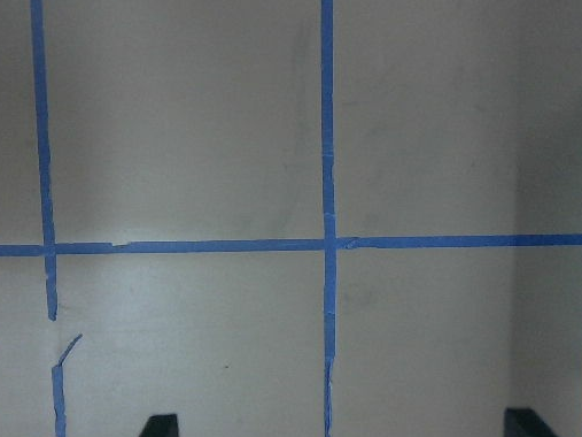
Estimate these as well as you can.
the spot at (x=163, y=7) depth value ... 45 centimeters
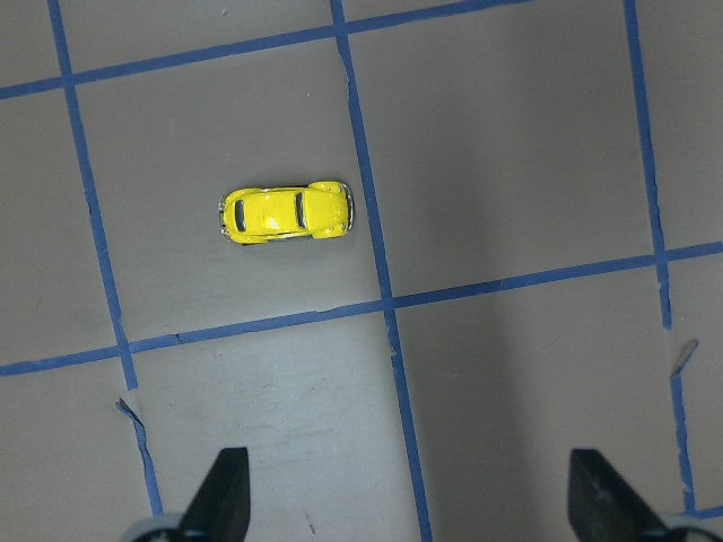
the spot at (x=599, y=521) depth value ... 13 centimeters
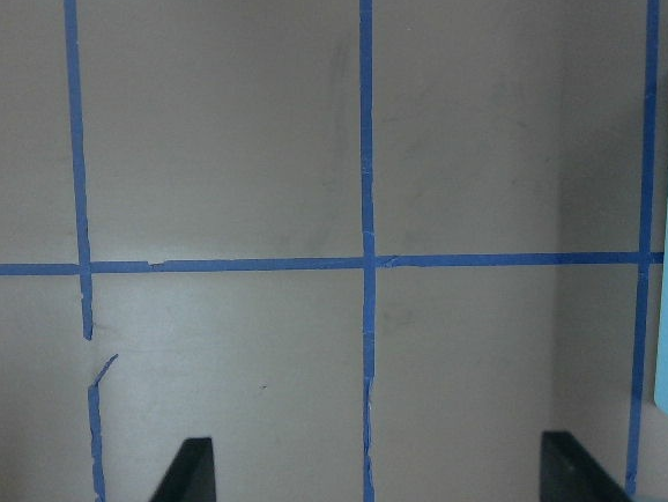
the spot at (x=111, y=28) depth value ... 44 centimeters
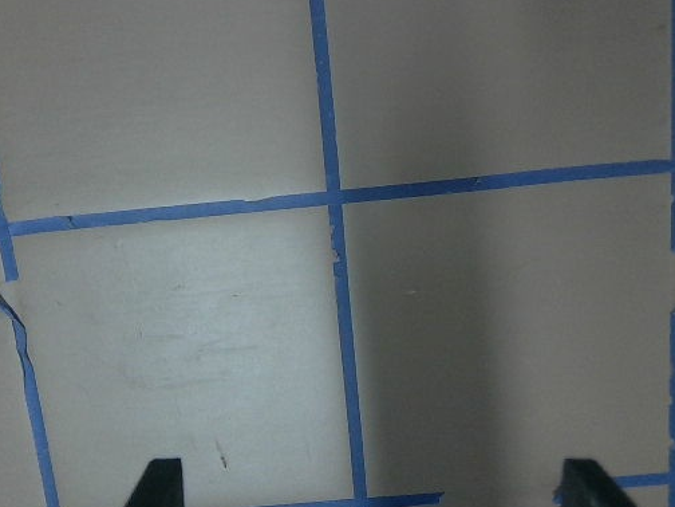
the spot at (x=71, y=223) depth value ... 44 centimeters
